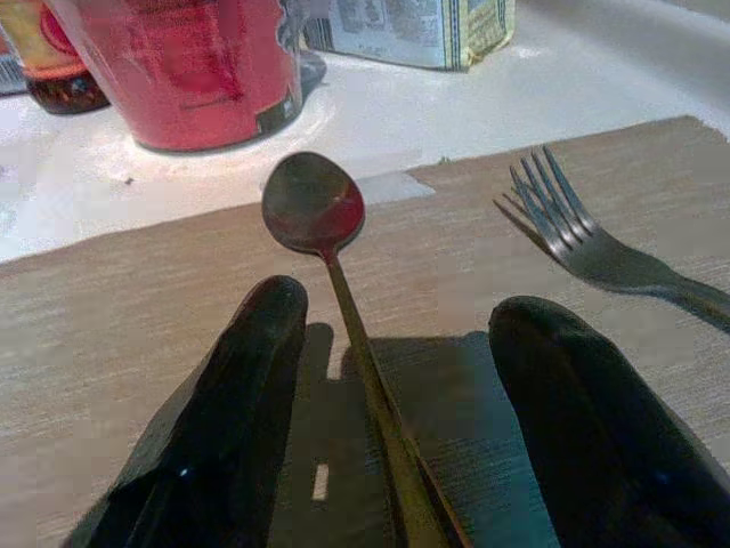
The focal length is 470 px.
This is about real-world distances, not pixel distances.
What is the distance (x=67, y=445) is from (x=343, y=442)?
79 millimetres

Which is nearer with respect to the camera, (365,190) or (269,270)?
(269,270)

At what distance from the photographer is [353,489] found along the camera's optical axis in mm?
115

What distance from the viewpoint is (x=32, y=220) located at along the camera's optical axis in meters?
0.218

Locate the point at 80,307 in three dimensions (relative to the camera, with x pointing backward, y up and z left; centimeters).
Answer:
(-17.0, -1.2, 10.7)

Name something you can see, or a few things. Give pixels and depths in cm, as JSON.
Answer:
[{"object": "spoon", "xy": [334, 273], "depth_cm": 17.0}]

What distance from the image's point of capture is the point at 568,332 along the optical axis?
7.9 centimetres

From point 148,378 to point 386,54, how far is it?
26.3 cm

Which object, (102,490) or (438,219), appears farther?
(438,219)

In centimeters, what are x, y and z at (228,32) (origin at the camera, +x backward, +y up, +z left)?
(-20.9, 11.1, 6.4)

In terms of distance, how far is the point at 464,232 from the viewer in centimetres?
17.9

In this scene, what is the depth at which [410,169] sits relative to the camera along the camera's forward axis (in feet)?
0.705

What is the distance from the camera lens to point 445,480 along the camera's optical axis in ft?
0.375

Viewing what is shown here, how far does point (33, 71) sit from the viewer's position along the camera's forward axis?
27.7 cm

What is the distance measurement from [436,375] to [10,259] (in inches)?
7.31

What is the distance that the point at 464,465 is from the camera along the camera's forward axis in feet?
0.382

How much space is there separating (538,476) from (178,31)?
21.6 cm

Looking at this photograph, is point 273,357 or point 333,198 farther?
point 333,198
